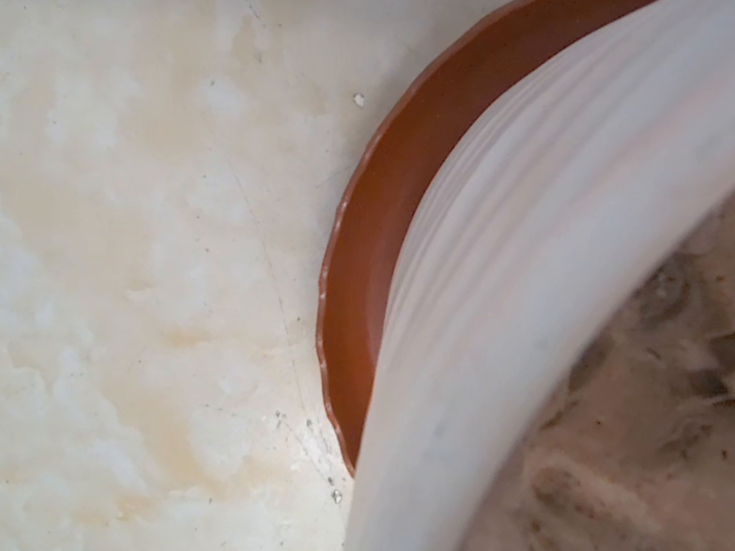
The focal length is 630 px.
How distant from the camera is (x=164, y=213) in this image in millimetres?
218

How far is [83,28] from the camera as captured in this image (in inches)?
7.95

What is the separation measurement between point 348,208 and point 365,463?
132 mm

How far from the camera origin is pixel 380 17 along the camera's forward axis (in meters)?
0.20

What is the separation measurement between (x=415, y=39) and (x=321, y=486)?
156 mm

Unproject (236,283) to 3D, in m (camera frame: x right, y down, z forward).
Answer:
(-0.047, 0.003, 0.224)

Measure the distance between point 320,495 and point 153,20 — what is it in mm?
171

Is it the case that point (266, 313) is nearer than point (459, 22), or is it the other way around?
point (459, 22)

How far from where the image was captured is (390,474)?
0.07 meters

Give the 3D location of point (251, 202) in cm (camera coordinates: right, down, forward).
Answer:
(-4.1, -2.4, 21.6)

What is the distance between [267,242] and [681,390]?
14.6 centimetres

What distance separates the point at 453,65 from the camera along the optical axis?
0.640 feet

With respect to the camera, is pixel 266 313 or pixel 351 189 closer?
pixel 351 189

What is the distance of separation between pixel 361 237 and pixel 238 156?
50 millimetres

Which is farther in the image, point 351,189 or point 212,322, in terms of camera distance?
point 212,322

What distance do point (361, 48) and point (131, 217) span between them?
97mm

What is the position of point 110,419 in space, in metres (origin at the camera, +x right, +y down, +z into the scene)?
(-0.099, 0.052, 0.240)

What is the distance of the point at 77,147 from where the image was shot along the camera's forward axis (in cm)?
21.2

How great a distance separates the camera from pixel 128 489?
24.7cm

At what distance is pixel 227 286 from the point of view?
225mm

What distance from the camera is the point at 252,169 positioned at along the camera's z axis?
8.40 inches
